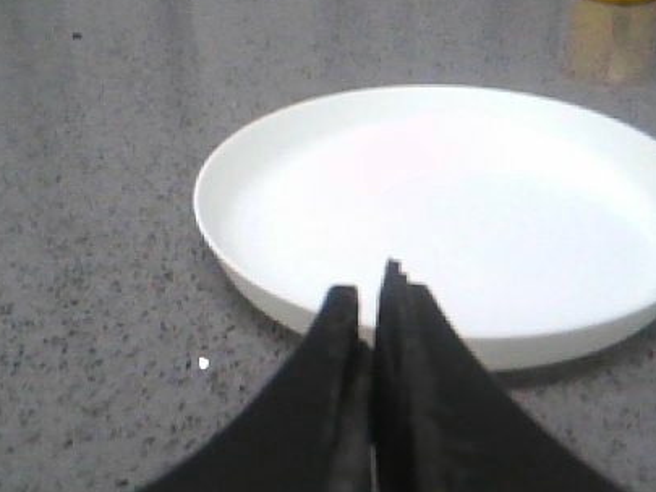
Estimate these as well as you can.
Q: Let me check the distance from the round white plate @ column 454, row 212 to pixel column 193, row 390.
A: Roughly 12.9cm.
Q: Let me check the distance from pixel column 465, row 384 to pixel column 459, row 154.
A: Roughly 27.1cm.
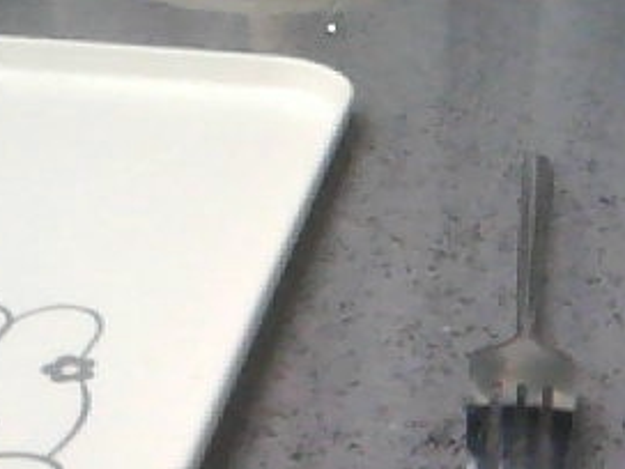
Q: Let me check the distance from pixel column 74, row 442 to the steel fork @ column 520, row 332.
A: Roughly 10.7cm.
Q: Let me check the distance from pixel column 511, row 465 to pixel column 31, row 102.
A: Roughly 25.1cm.
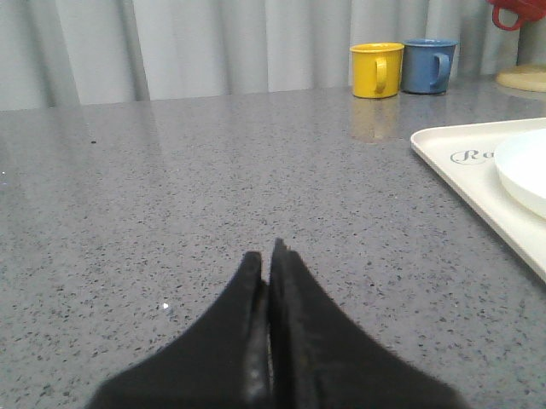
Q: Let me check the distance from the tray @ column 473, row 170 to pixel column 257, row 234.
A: Roughly 19.8cm.
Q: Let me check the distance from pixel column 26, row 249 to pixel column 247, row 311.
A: Roughly 26.7cm.
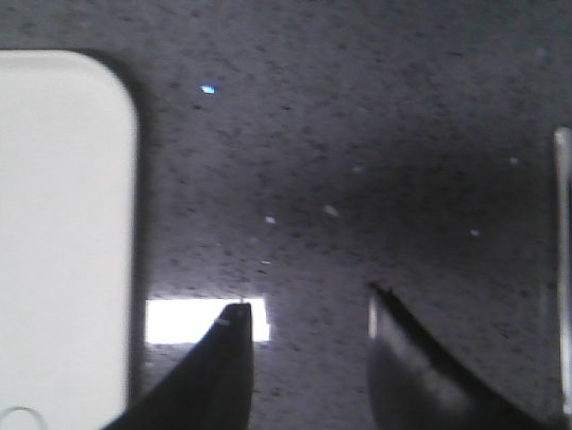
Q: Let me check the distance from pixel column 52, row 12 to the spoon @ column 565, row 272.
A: Roughly 26.1cm.
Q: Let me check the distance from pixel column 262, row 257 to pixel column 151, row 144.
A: Roughly 7.2cm.
